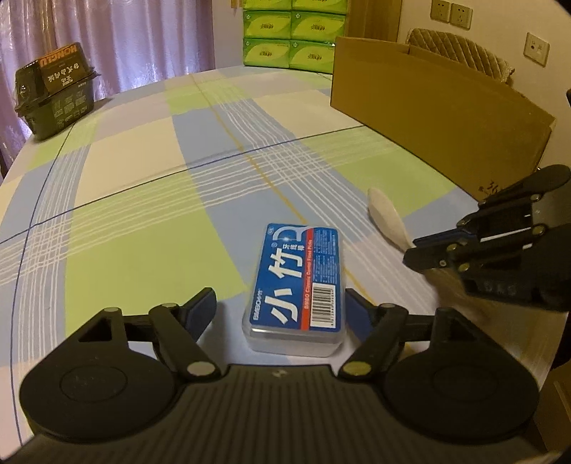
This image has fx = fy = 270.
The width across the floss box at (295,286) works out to 49 millimetres.
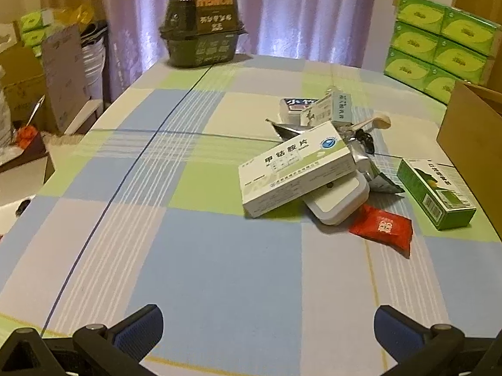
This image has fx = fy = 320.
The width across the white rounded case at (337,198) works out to 38 millimetres.
